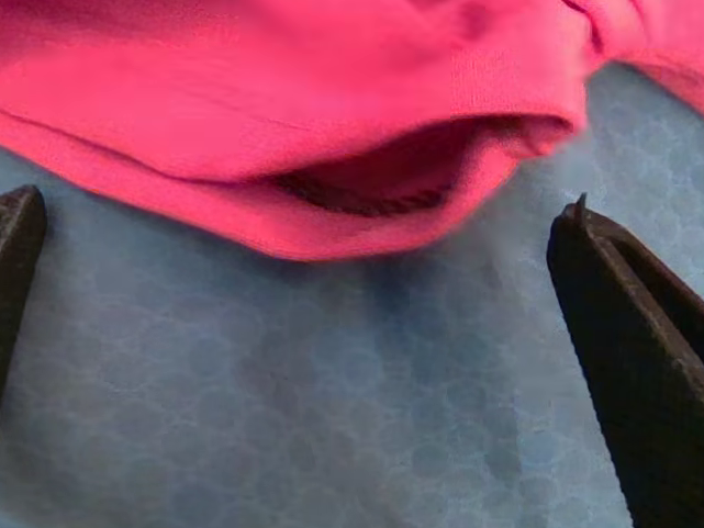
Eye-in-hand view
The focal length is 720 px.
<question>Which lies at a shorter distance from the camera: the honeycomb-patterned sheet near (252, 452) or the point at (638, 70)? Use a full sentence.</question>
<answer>Comparing how far the honeycomb-patterned sheet near (252, 452) and the point at (638, 70) are from the camera, the nearer is the honeycomb-patterned sheet near (252, 452).</answer>
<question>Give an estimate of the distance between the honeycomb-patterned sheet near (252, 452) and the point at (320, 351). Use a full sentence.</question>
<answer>A string stretched from the honeycomb-patterned sheet near (252, 452) to the point at (320, 351) would measure 22 mm.</answer>
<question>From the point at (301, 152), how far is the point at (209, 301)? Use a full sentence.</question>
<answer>Going straight from the point at (301, 152) to the point at (209, 301) covers 31 mm.</answer>
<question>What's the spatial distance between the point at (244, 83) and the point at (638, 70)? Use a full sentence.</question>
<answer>The actual distance between the point at (244, 83) and the point at (638, 70) is close to 91 mm.</answer>
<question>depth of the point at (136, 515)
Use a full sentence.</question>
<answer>The camera's distance to the point at (136, 515) comes out to 116 mm.</answer>
